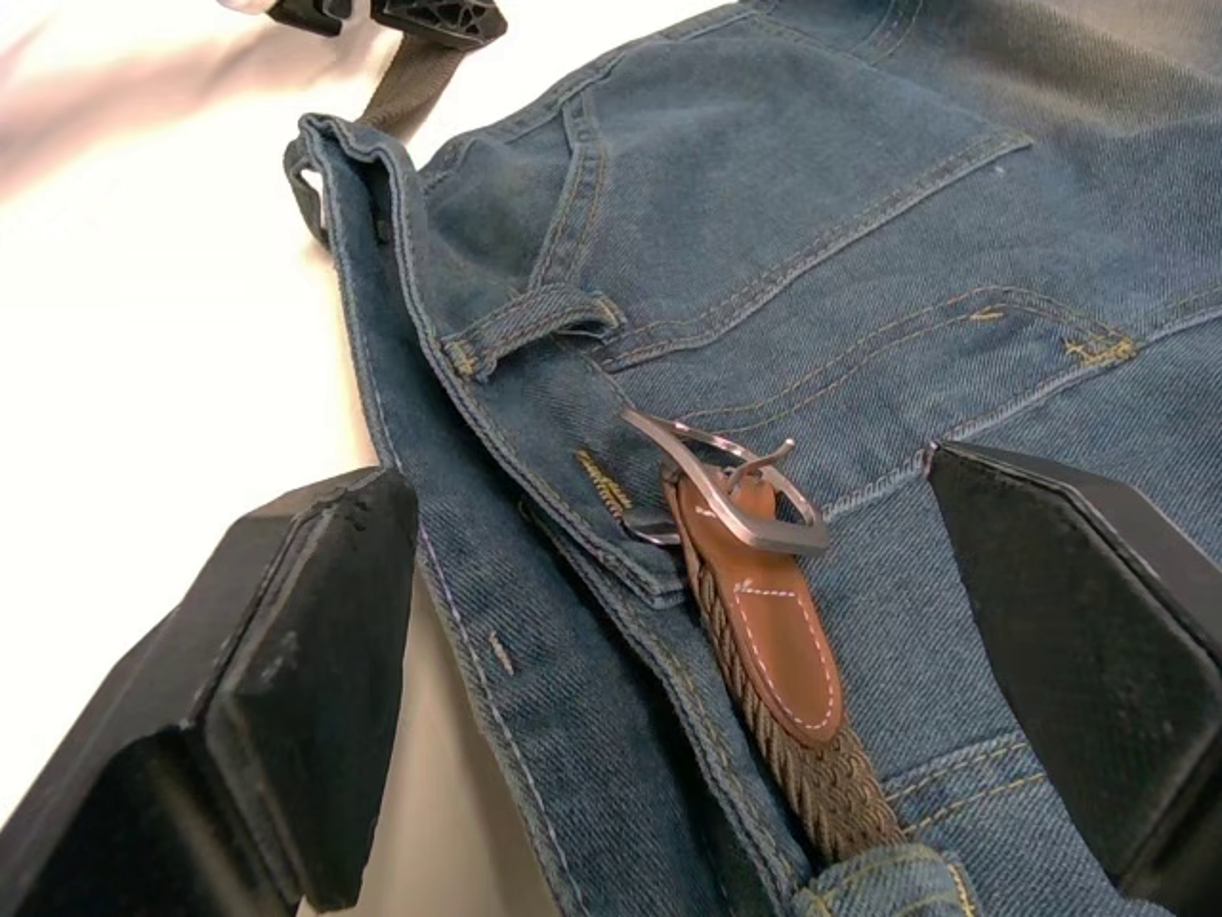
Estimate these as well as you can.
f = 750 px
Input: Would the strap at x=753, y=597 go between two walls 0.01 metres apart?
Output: nope
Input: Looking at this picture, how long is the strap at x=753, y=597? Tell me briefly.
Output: Probably 0.060 metres.
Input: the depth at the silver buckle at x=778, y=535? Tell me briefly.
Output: That's 0.144 metres.
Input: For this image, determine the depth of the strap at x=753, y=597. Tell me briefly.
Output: 0.138 metres from the camera.
